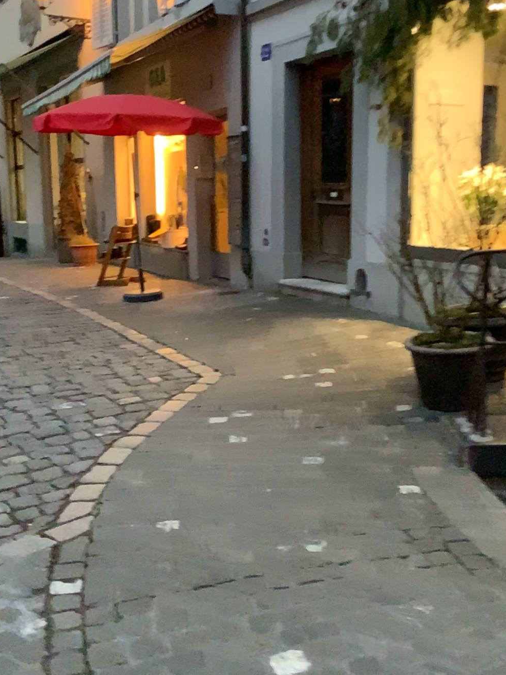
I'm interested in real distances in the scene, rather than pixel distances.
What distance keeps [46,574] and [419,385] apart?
2.43 m

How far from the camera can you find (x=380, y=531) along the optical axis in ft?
10.0

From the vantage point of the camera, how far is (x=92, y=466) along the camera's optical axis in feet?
12.6

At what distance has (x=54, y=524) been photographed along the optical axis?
324cm

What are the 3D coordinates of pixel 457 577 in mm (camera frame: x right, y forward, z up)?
(673, 2693, -789)

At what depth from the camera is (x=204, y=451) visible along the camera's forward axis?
157 inches

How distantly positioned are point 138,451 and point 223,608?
156cm

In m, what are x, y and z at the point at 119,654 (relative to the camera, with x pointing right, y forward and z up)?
(-0.37, 2.35, -0.89)

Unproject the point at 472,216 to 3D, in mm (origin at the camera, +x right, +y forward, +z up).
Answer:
(1263, 4605, 691)

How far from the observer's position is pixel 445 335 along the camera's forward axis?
4.24 m

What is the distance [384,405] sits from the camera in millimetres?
4705

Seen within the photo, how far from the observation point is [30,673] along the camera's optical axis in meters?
2.28

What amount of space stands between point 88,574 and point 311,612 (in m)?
0.80

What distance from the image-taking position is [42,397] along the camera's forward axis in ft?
16.4

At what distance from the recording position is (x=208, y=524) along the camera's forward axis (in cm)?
318
